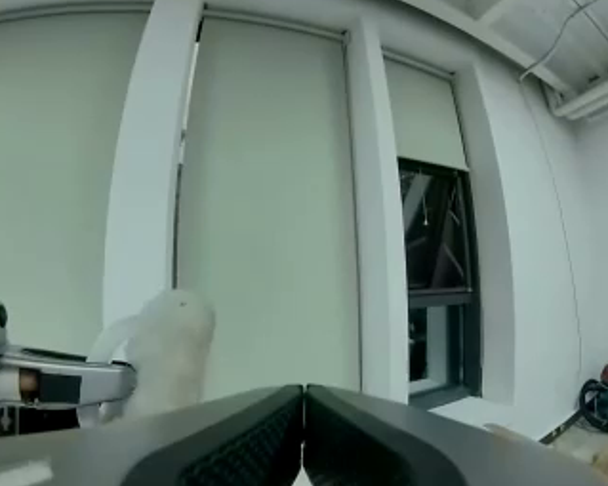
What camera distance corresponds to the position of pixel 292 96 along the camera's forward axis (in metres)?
1.34

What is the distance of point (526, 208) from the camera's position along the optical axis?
151.6 cm

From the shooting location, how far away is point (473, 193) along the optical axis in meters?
1.64

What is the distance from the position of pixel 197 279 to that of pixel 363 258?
2.352ft

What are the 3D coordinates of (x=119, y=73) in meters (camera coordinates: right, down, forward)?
(-0.838, -0.775, 1.083)

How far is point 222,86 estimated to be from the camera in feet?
4.06

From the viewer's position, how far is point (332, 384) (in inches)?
46.54

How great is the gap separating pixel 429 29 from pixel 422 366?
2.21 m

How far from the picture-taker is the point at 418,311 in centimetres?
178.3

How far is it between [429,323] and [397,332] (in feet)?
2.98

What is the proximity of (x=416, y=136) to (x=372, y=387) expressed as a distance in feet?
4.49

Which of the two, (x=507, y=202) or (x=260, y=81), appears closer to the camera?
(x=260, y=81)

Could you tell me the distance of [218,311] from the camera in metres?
1.09

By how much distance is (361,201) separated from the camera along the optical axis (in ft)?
4.31

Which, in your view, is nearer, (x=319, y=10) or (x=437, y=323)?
(x=319, y=10)

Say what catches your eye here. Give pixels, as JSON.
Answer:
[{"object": "duster", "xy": [170, 338]}]

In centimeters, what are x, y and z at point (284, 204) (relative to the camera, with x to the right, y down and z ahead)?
(-8.3, -16.6, 124.3)

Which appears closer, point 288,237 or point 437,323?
point 288,237
